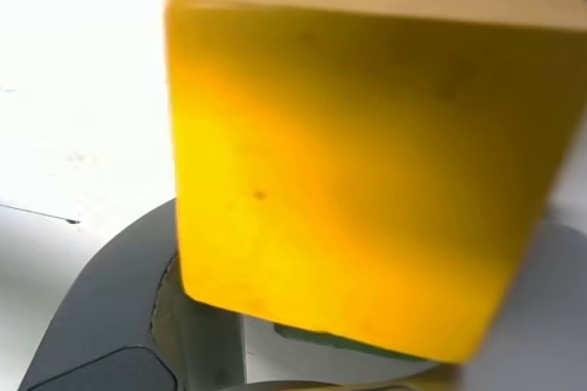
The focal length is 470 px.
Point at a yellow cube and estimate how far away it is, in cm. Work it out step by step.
Location: (375, 110)
Endpoints: (170, 86), (552, 180)
Size in the image = sqrt((552 - 170)^2 + (180 - 86)^2) = 393 px
True size: about 3.8 cm
Distance from the camera = focal length * true size / size in the image = 470 * 3.8 / 393 = 4.5 cm
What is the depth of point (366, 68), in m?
0.043
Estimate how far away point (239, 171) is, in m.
0.053
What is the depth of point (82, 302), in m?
0.086
